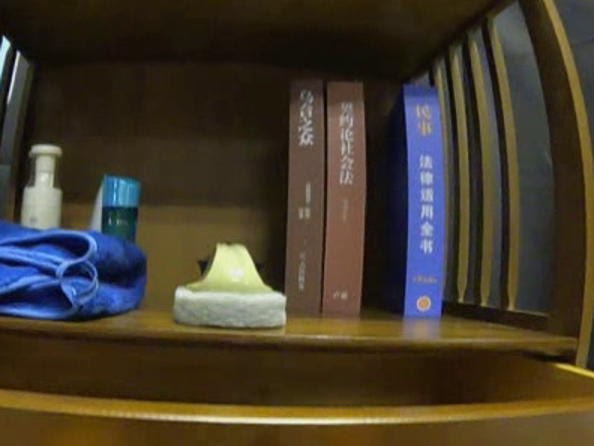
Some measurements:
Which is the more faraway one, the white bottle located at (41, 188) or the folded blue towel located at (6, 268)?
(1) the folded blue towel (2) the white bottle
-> (2)
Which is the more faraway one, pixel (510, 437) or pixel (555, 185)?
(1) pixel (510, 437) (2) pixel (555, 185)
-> (2)
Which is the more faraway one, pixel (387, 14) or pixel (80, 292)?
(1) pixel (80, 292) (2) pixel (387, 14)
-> (2)
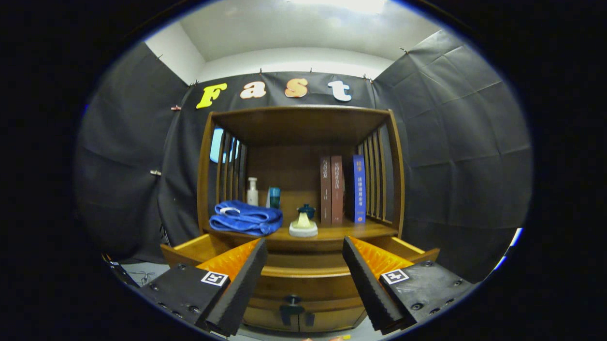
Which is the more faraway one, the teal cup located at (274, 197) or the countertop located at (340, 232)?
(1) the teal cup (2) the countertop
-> (1)
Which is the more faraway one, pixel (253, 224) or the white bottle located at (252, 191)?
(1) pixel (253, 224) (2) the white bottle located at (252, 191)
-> (2)
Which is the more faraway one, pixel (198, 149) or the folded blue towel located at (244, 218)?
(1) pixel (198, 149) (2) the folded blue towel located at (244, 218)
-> (1)
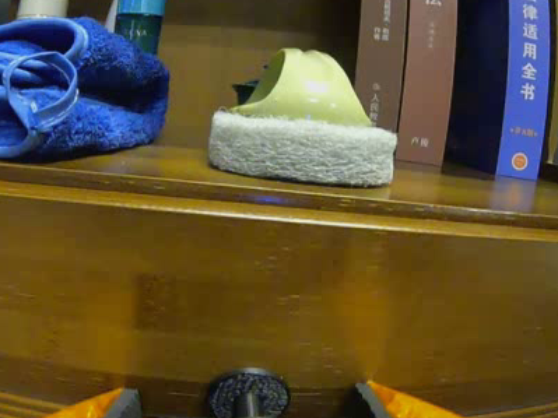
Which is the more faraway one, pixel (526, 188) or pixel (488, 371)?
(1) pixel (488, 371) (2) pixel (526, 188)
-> (2)
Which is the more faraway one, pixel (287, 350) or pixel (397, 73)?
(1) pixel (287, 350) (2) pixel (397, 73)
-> (2)
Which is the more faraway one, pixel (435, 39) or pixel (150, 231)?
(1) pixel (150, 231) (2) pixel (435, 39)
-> (2)
